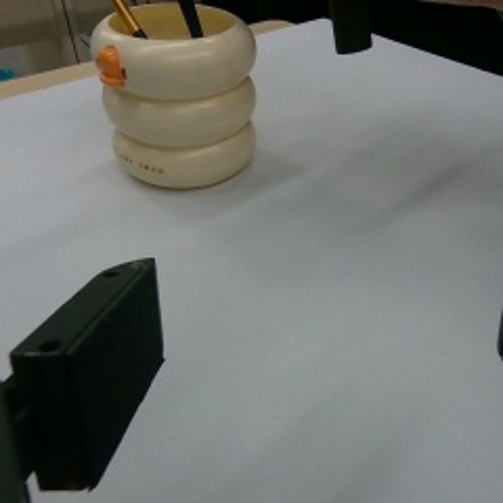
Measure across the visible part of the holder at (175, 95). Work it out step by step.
True size ≈ 9.5 cm
Edges: (103, 94), (254, 94)
Size in the image = 254 - 103 = 151 px
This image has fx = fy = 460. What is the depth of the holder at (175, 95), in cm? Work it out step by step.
Distance from the camera = focal length · true size / size in the image = 460 · 9.5 / 151 = 28.9 cm
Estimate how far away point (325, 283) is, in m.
0.26
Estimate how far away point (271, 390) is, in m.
0.21
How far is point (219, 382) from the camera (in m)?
0.21
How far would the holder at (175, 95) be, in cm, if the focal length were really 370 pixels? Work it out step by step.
Distance from the camera = focal length · true size / size in the image = 370 · 9.5 / 151 = 23.3 cm
